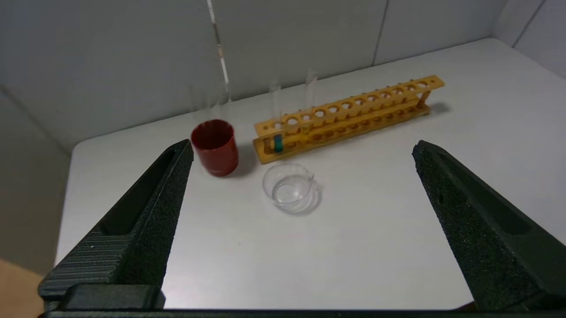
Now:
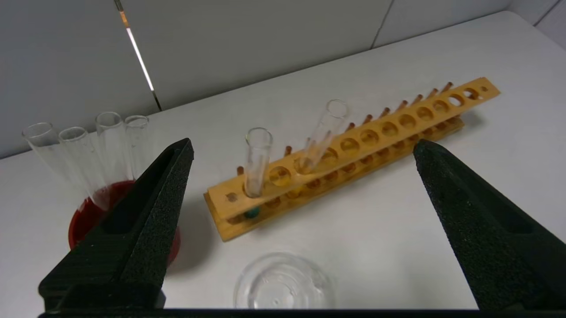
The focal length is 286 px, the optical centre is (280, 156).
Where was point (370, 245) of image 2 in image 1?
[349, 173]
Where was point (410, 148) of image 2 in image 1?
[386, 122]
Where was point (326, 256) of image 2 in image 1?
[320, 176]
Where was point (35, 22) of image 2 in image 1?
[182, 47]
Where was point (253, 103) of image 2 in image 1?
[286, 96]
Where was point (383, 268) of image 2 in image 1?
[356, 185]
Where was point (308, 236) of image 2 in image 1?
[311, 165]
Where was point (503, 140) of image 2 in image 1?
[462, 121]
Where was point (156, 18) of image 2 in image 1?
[234, 45]
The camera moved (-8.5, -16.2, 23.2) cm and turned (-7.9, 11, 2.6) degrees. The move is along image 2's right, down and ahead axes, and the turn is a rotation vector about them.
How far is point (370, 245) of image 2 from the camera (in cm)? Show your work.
Match in image 1: (349, 173)
Lens distortion: small
Corrected for the turn = (349, 173) rotated by (7.9, -11, -2.6) degrees = (293, 132)
Shift in y = 132 - 245 = -113 px
Pixels from centre = 132 - 156 = -24 px
Depth = (focal length * move down - pixels from centre * move ahead) / shift = (286 * (-16.2) - (-24) * 23.2) / (-113) = (-4633.2 - (-556.8)) / (-113) = -4076.4 / (-113) = 36.1 cm
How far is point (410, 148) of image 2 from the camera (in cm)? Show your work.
Match in image 1: (386, 122)
Lens distortion: small
Corrected for the turn = (386, 122) rotated by (7.9, -11, -2.6) degrees = (326, 80)
Shift in x = 326 - 410 = -84 px
Pixels from centre = 326 - 280 = 46 px
Depth = (focal length * move right - pixels from centre * move ahead) / shift = (286 * (-8.5) - 46 * 23.2) / (-84) = (-2431 - 1067.2) / (-84) = -3498.2 / (-84) = 41.6 cm
